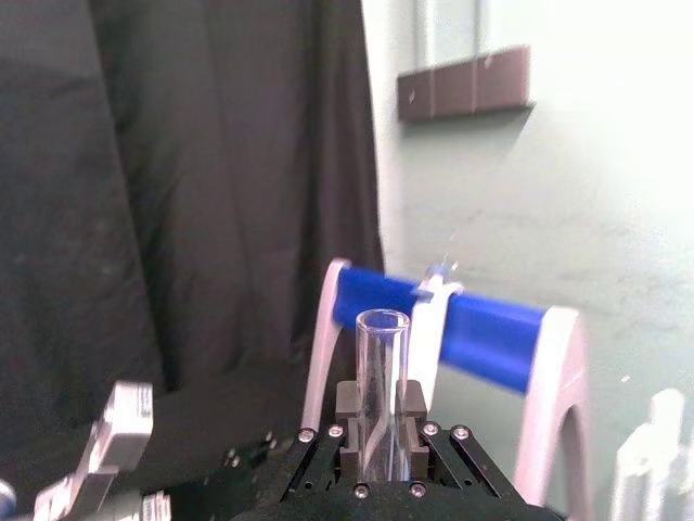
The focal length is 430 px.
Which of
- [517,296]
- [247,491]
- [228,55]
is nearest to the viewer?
[247,491]

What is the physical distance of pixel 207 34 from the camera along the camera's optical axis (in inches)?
26.96

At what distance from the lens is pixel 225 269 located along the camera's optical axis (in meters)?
0.790

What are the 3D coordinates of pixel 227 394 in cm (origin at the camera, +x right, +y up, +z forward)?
(-21.1, -23.6, 75.2)

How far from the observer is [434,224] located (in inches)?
34.07

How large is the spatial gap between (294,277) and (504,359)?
0.569 m

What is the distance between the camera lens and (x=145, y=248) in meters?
0.694

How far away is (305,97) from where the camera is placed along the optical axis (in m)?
0.806

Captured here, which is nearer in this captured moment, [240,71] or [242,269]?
[240,71]

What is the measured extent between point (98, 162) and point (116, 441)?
48.5cm

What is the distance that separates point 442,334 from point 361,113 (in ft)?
1.952

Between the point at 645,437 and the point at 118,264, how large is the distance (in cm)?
68.1

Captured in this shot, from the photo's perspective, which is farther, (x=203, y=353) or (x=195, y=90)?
(x=203, y=353)

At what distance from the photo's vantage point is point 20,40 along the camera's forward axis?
537mm

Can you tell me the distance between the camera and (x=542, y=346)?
0.325 metres

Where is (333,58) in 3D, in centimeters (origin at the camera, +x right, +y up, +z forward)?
(-2.5, 38.8, 81.2)

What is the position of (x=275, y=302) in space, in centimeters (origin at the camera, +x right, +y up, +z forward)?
(-14.2, -8.3, 86.2)

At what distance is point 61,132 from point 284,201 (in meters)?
0.371

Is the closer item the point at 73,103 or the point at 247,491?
the point at 247,491

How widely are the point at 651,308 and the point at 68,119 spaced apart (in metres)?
0.869

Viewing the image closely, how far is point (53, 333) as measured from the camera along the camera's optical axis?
62.6 cm

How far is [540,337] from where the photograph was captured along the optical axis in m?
0.328

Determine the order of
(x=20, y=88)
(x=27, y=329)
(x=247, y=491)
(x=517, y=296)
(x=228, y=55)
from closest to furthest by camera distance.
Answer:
(x=247, y=491) < (x=20, y=88) < (x=27, y=329) < (x=228, y=55) < (x=517, y=296)
